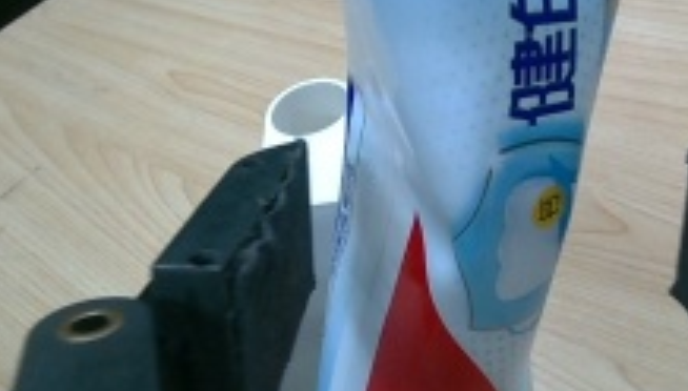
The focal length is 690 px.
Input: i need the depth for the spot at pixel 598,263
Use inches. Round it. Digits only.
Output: 9
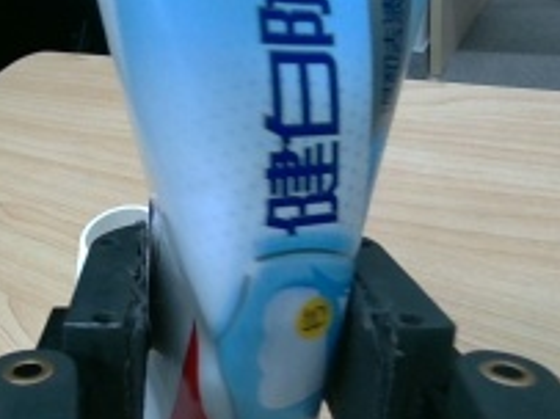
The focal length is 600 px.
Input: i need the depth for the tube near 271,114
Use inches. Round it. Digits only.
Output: 3
